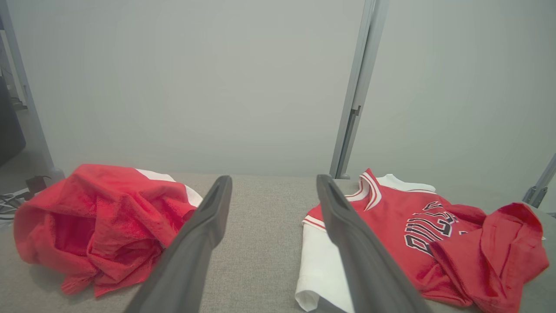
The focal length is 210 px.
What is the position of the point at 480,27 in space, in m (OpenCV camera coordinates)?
(0.635, -0.437, 0.627)

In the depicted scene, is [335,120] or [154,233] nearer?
[154,233]

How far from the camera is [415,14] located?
0.606 meters

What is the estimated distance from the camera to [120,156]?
679 millimetres

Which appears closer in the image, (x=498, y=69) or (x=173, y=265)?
(x=173, y=265)

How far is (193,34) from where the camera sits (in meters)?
0.566

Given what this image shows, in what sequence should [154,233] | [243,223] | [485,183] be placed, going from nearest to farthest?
1. [154,233]
2. [243,223]
3. [485,183]

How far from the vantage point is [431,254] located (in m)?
0.259

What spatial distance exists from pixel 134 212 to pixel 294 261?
0.179m

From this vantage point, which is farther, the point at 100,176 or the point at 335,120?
the point at 335,120

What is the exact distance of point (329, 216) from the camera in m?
0.085

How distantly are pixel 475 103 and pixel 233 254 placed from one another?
3.116 feet

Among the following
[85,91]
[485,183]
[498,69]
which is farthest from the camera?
[485,183]

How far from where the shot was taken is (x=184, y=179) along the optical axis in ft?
1.416

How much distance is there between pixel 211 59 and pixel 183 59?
7.6 cm

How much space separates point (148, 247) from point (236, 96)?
524 mm

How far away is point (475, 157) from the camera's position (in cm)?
82.1

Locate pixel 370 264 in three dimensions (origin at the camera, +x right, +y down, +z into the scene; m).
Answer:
(0.027, 0.028, 0.061)

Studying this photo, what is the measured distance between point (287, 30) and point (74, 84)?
0.620 metres

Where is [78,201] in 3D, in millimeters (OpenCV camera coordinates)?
(-174, 30, 181)

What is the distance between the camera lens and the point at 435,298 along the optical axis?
0.225m

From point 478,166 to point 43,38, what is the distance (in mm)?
1508

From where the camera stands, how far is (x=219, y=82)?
626 mm
